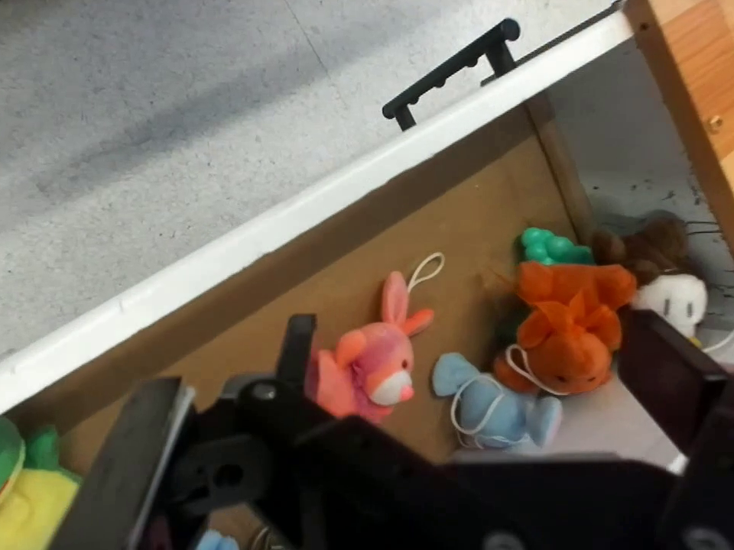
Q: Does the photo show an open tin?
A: no
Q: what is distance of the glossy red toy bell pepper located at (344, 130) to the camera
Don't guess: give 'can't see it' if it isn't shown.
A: can't see it
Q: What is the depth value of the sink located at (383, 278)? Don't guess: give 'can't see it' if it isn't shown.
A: can't see it
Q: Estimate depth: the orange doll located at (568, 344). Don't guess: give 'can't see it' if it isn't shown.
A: Roughly 246 millimetres.
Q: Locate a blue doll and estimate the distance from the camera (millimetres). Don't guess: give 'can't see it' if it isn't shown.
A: (499, 413), 267 millimetres
